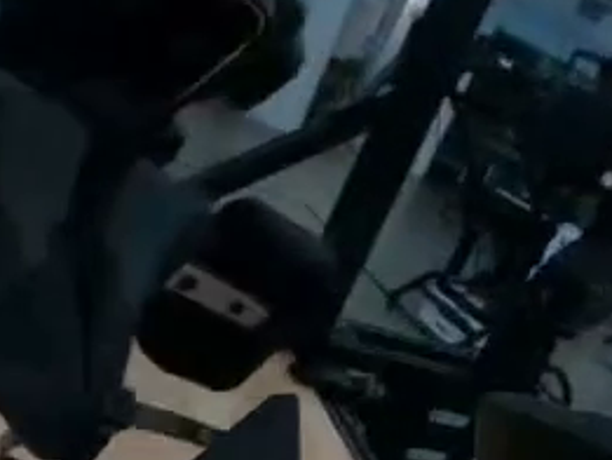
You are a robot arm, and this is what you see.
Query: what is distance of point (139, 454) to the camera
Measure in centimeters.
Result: ~42.1 cm
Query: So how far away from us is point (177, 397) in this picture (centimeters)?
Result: ~49.9 cm
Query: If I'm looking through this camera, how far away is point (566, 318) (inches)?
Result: ~28.7 in
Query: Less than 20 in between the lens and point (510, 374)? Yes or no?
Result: No
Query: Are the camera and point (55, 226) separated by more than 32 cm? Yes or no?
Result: No
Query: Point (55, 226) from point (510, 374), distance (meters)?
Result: ~0.666 m
